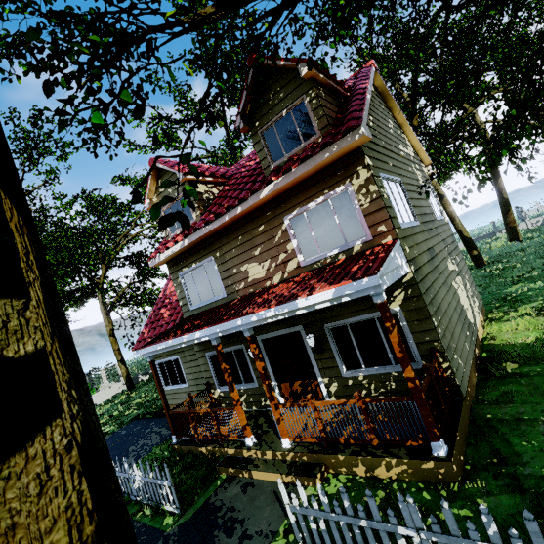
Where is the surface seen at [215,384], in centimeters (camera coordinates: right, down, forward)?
(-201, 395, 1115)

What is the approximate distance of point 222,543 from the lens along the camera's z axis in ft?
18.6

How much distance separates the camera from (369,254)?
6.53 meters

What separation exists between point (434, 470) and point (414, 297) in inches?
123

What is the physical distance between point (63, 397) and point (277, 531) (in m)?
5.10

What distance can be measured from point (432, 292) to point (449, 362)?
1584mm

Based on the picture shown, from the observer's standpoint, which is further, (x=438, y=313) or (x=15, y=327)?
(x=438, y=313)

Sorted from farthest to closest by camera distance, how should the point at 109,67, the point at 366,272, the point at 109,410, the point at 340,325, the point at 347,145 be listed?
the point at 109,410, the point at 340,325, the point at 347,145, the point at 366,272, the point at 109,67

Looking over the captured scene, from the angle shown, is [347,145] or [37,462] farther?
[347,145]

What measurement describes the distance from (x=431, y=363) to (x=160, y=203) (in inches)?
252

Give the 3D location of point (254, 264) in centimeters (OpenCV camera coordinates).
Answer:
(-52, -25, 917)

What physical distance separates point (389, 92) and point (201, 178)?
23.4ft

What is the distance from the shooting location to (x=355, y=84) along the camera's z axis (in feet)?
28.7

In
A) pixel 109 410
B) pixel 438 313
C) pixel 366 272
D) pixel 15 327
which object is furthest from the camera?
pixel 109 410

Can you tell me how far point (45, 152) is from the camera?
19492mm

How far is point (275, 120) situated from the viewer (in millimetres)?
7951

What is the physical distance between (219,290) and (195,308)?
54.8 inches

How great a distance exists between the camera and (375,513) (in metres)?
4.05

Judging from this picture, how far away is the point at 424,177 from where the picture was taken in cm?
1225

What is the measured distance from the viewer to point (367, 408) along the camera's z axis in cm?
589

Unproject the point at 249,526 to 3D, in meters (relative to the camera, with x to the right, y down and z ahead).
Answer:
(-0.41, 4.59, 5.80)

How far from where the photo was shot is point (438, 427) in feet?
18.1

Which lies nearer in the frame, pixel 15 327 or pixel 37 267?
pixel 15 327
